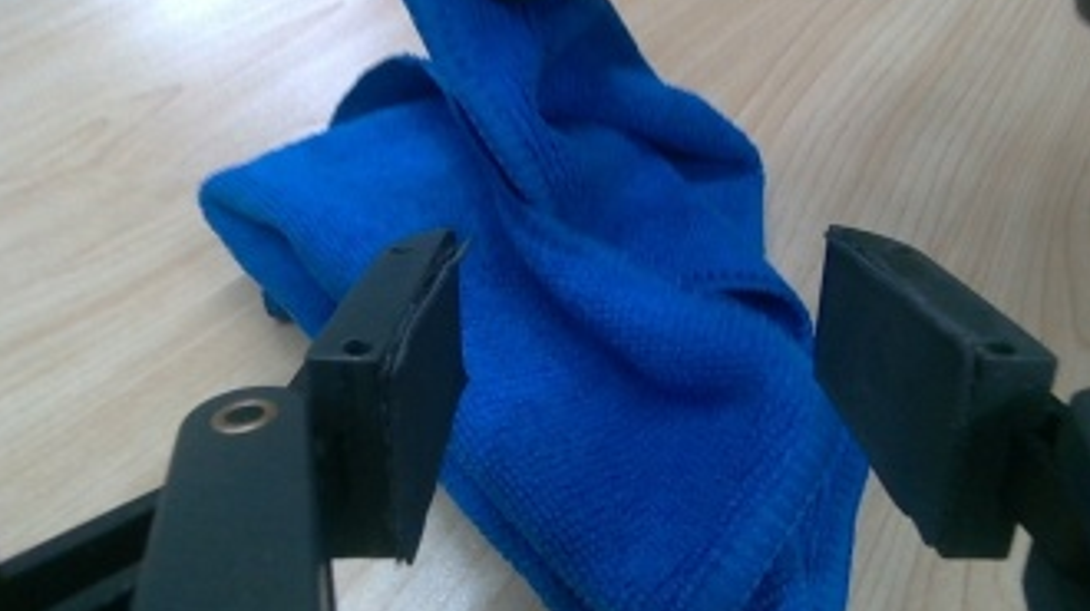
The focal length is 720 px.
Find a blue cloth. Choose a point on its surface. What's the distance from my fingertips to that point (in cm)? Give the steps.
Where the fingertips would meet: at (631, 282), depth ≈ 11.2 cm
Blue cloth: at (592, 325), depth ≈ 14.1 cm
Forward = object depth - fingertip depth = 14.1 - 11.2 = 2.9 cm
Right of the fingertips ≈ -0.5 cm
Down from the fingertips ≈ 1.0 cm
Total distance = sqrt(forward^2 + right^2 + down^2) = sqrt(2.9^2 + (-0.5)^2 + 1.0^2) = 3.1 cm
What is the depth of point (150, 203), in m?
0.210
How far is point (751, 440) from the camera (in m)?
0.134
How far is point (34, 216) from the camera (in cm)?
20.6
